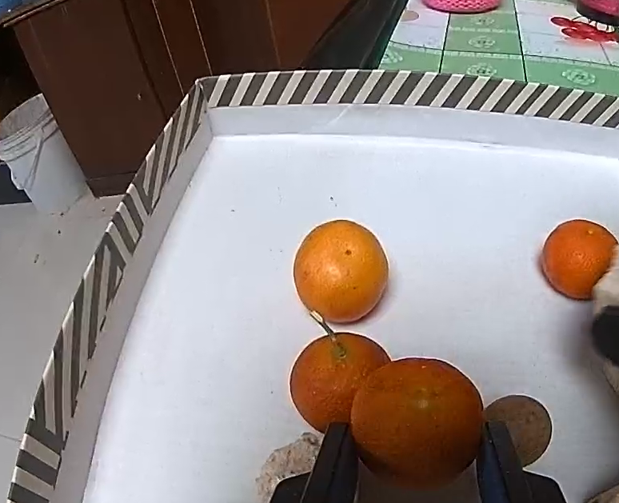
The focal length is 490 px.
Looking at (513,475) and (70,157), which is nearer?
(513,475)

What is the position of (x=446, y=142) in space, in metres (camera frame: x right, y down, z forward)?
(0.066, -0.055, 0.236)

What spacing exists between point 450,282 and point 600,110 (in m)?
0.12

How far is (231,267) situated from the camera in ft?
0.65

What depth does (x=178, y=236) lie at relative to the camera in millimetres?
215

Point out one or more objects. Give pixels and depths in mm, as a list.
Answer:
- table (599, 64): 299 mm
- tray (406, 101): 229 mm
- stemmed orange (333, 378): 131 mm

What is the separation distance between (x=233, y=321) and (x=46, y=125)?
1.64 m

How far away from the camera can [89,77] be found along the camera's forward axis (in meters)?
1.30

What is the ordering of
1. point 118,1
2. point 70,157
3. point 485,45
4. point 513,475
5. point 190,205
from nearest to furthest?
point 513,475
point 190,205
point 485,45
point 118,1
point 70,157

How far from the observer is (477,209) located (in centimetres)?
20.5

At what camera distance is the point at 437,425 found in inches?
3.92

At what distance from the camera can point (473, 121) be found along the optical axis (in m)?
0.23

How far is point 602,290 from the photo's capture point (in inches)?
4.72

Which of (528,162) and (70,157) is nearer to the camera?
(528,162)

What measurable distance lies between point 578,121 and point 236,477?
0.22 meters

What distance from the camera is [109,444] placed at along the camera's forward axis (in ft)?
0.50

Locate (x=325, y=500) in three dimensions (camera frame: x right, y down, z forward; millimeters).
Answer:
(2, 46, 85)

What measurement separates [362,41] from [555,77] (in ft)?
0.47
